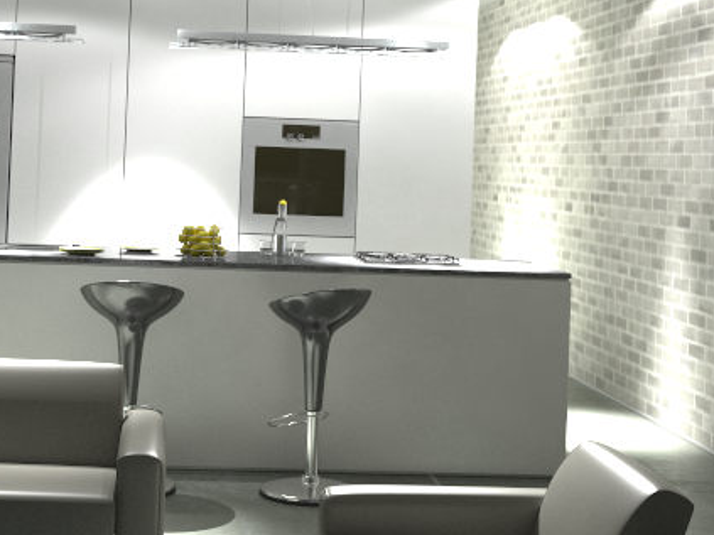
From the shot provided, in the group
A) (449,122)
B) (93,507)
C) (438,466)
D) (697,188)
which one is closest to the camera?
(93,507)

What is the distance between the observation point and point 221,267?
706 cm

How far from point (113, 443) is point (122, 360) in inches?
50.6

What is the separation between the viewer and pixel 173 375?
23.2 feet

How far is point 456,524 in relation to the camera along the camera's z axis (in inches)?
172

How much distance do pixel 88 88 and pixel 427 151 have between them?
6.80 ft

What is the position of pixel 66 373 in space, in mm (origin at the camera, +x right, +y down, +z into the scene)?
(-1040, 379, 5367)

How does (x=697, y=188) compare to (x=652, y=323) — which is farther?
(x=652, y=323)

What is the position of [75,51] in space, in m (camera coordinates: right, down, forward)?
(-1.68, -1.28, 8.75)

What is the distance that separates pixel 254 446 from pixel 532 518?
2918mm

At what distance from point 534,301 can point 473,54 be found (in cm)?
231

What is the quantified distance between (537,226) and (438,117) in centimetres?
312

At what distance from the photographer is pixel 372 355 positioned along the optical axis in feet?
23.6

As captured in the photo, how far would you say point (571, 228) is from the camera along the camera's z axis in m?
11.0

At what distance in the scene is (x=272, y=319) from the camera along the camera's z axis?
7.11 meters

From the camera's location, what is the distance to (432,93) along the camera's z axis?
29.7 feet

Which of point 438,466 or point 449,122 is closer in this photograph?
point 438,466

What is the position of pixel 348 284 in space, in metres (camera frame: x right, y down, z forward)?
(-0.04, 0.08, 7.14)

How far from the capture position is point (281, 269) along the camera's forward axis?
7.09m

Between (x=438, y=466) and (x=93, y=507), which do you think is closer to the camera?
(x=93, y=507)

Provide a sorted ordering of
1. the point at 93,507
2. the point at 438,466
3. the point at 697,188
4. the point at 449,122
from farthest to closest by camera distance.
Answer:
the point at 449,122 > the point at 697,188 > the point at 438,466 > the point at 93,507

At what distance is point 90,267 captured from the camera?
6.98m

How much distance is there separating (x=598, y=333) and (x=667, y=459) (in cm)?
239
